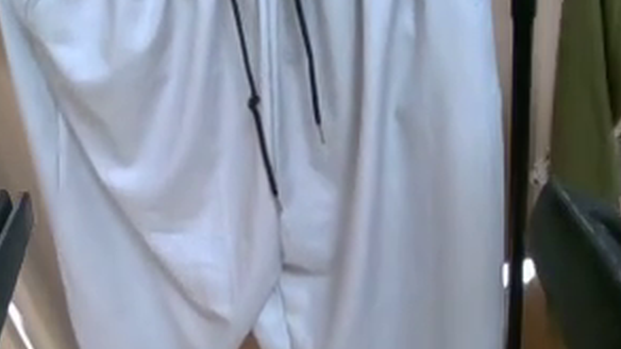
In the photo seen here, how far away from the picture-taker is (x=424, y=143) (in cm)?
49.2

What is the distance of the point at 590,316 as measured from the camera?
131mm

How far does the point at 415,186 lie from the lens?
50.7cm

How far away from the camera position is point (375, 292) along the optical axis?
55.0 centimetres

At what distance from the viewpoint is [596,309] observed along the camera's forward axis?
0.13 m

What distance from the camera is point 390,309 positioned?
55.7 centimetres
